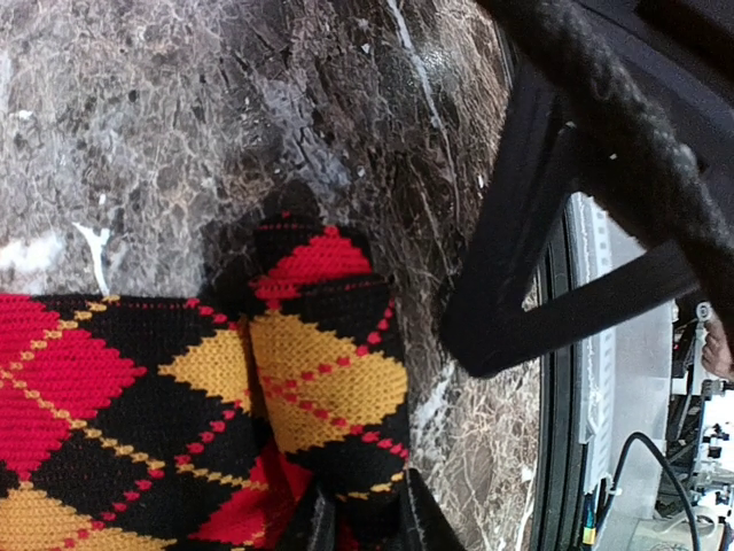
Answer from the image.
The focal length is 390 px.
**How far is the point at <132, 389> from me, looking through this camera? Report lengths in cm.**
6.5 centimeters

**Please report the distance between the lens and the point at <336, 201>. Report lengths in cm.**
11.0 centimeters

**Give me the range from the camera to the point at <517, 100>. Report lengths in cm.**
6.8 centimeters

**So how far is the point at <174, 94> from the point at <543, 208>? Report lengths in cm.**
8.8 centimeters

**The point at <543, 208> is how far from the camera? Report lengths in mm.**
74 millimeters

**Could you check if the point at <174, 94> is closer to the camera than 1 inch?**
no

